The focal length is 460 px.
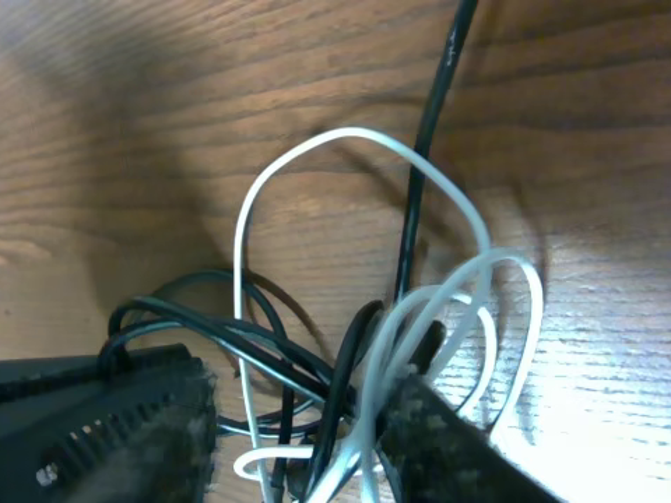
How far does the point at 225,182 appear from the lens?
20.5cm

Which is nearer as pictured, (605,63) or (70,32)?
(605,63)

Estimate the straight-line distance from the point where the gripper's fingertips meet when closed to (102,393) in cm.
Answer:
9.5

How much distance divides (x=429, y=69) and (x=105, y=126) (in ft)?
0.590

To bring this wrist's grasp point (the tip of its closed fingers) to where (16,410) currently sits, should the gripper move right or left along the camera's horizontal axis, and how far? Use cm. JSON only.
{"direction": "left", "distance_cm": 9.7}

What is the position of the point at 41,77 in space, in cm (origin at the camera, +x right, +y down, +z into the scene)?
(-18.3, -10.8, 26.3)

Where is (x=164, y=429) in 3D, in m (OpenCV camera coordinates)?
(-0.028, 0.030, 0.073)

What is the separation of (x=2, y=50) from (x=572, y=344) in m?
0.364

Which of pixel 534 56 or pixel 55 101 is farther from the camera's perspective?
pixel 55 101

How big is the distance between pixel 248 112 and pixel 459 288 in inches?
4.51

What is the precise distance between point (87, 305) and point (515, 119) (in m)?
0.254

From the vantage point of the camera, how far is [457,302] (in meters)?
0.159

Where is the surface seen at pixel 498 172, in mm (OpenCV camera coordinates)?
(52, -26, 152)

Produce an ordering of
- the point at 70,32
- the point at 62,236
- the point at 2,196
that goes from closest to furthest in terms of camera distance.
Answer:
the point at 70,32
the point at 62,236
the point at 2,196

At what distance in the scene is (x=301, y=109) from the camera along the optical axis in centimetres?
18.2

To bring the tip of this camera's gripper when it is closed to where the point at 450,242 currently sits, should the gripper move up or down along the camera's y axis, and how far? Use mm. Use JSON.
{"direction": "up", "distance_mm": 38}

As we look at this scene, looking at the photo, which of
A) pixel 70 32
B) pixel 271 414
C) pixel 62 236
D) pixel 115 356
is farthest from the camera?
pixel 62 236

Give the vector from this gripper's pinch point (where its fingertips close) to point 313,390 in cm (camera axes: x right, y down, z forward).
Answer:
(0.2, 0.8, 4.3)

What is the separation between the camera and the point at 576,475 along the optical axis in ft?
0.505

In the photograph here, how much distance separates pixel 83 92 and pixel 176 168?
3.42 inches

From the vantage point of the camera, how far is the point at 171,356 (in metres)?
0.181

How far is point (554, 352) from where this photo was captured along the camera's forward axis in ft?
0.498

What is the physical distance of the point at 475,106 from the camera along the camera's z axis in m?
0.152

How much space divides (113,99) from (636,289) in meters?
0.246

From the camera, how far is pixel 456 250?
161 millimetres

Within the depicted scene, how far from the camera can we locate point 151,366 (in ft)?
0.573

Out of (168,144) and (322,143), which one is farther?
(168,144)
